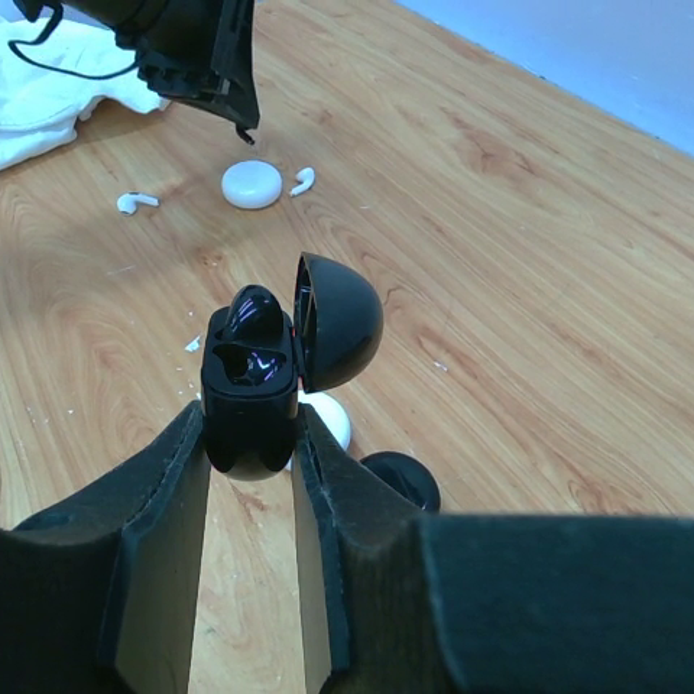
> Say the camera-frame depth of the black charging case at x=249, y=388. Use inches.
4.6
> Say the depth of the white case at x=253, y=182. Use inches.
17.8
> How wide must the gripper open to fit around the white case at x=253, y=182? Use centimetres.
5.0
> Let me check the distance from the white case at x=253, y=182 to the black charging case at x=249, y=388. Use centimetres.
36.3
